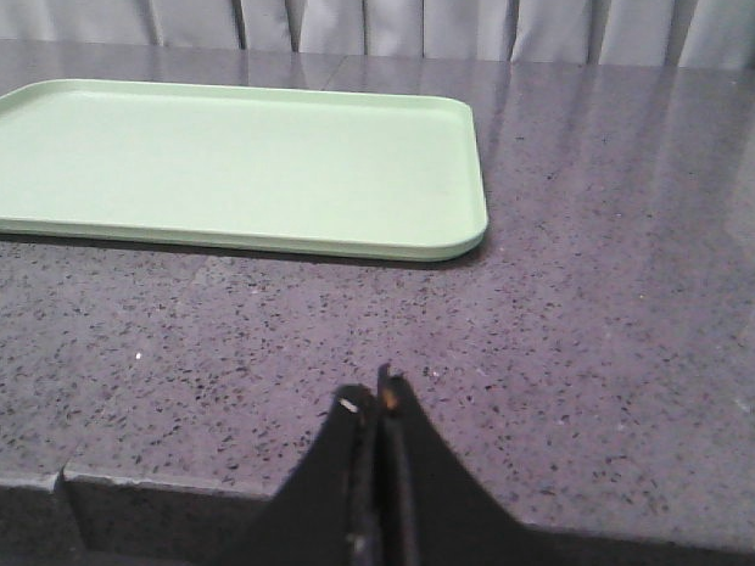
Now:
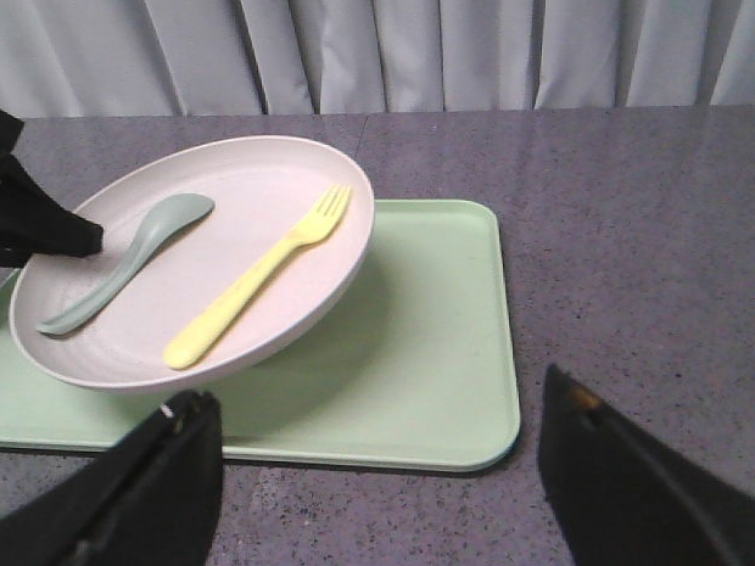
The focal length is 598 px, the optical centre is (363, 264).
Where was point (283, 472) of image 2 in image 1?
[233, 260]
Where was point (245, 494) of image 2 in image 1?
[189, 272]
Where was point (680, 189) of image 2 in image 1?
[649, 111]
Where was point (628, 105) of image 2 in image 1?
[600, 63]
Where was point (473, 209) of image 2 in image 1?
[450, 106]
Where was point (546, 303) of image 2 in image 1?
[517, 170]
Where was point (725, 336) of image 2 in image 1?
[695, 195]
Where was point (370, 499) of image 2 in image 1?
[325, 279]
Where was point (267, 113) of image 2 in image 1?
[245, 48]
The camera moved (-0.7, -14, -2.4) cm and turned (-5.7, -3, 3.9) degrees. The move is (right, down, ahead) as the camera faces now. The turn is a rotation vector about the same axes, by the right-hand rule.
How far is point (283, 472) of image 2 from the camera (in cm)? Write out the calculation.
Match in image 1: (233, 260)
Lens distortion: small
Corrected for the turn = (233, 260) rotated by (5.7, 3, -3.9) degrees = (263, 208)
Disparity in y = 208 - 472 = -264 px
Pixels from centre = 208 - 264 = -56 px
Depth = (focal length * move down - pixels from centre * move ahead) / disparity = (598 * (-14) - (-56) * (-2.4)) / (-264) = (-8372 - 134.4) / (-264) = -8506.4 / (-264) = 32.2 cm
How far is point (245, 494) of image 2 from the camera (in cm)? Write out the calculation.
Match in image 1: (189, 272)
Lens distortion: small
Corrected for the turn = (189, 272) rotated by (5.7, 3, -3.9) degrees = (221, 223)
Disparity in y = 223 - 494 = -271 px
Pixels from centre = 223 - 264 = -41 px
Depth = (focal length * move down - pixels from centre * move ahead) / disparity = (598 * (-14) - (-41) * (-2.4)) / (-271) = (-8372 - 98.4) / (-271) = -8470.4 / (-271) = 31.3 cm
